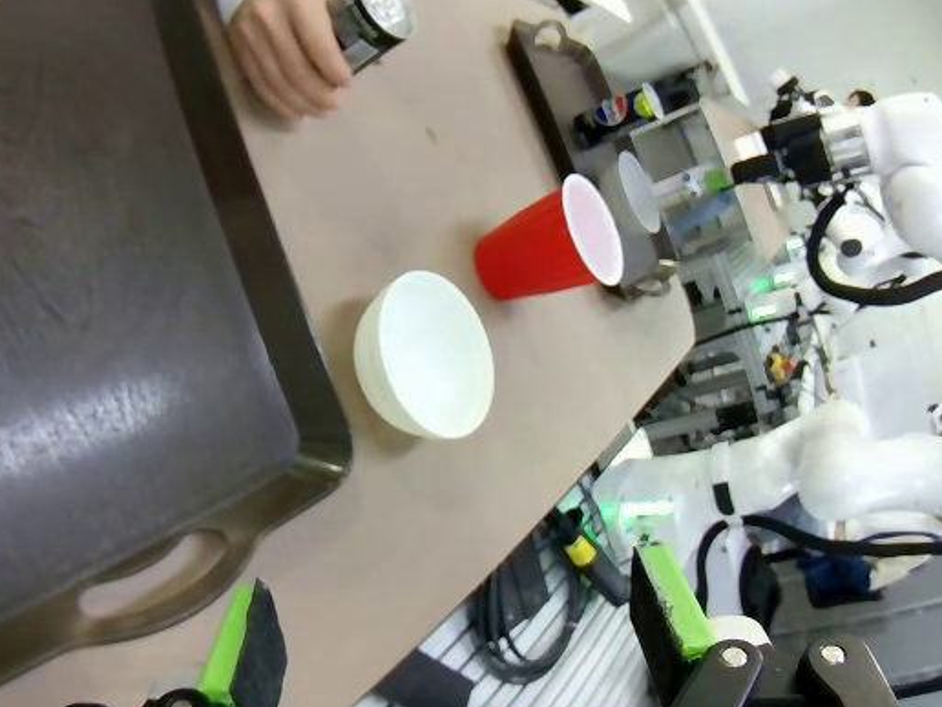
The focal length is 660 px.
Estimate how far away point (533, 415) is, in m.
0.599
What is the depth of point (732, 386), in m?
2.451
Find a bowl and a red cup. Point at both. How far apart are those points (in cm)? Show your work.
Bowl: pixel (422, 358), depth ≈ 42.9 cm
Red cup: pixel (557, 245), depth ≈ 52.3 cm
Gap in the image plane ≈ 13.8 cm
Depth gap = 52.3 − 42.9 = 9.4 cm
Distance = √(gap in the image plane² + depth gap²) = √(13.8² + 9.4²) = 16.7 cm
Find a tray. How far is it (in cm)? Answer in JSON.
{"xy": [86, 382], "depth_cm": 29.0}
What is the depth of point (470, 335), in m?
0.468
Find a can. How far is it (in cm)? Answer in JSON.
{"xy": [371, 13], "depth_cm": 37.0}
